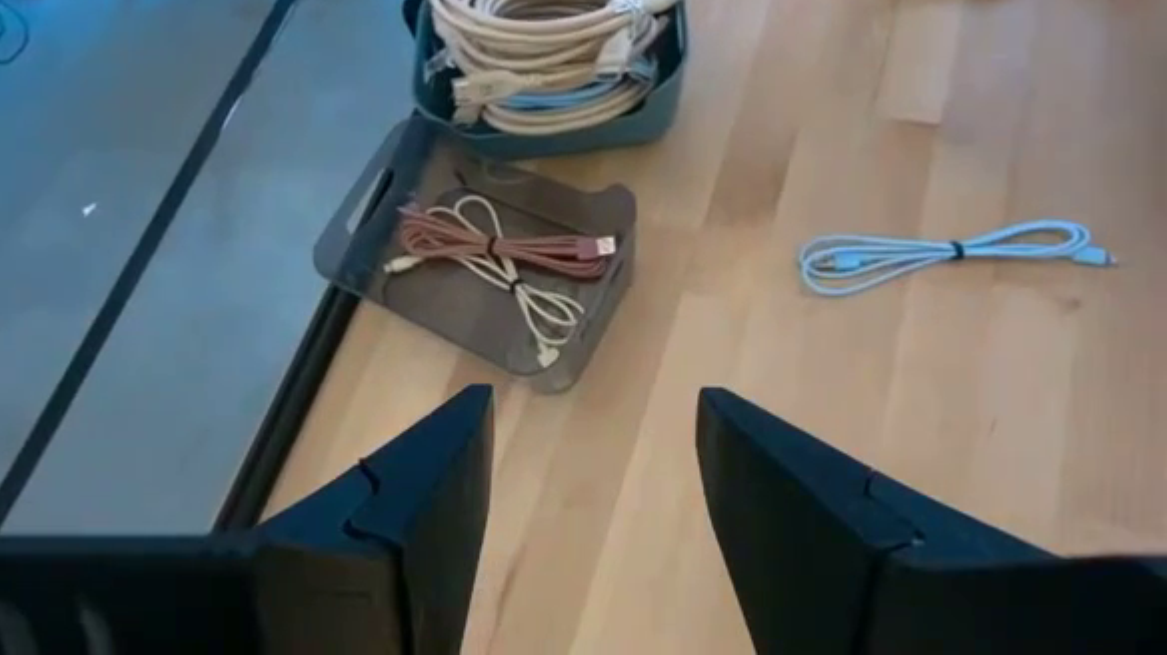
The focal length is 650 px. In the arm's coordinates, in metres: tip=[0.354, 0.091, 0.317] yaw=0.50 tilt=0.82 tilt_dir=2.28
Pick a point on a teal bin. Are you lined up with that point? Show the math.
Teal bin: pixel (640, 126)
Going straight down, the gripper lands at: (666, 557)
Error right in the picture ≈ 0.008 m, after correcting for the viewing angle (in raw pixels, the point is left of the landing spot)
Error up in the picture ≈ 0.298 m
Picture right, in the arm's axes = (cos(yaw), sin(yaw)) = (cos(0.50), sin(0.50)) = (0.878, 0.479)
Picture up, in the arm's axes = (-sin(yaw), cos(yaw)) = (-0.479, 0.878)
Move = error right × picture right + error up × picture up = 0.008 × (0.878, 0.479) + 0.298 × (-0.479, 0.878) = (-0.136, 0.265) m
Target = tip + move = (0.354, 0.091) + (-0.136, 0.265) = (0.218, 0.356) m
Distance to move = √((-0.136)² + 0.265²) = 0.298 m
Lined up (within 0.02 m)? 0.298 ≥ 0.02, so no
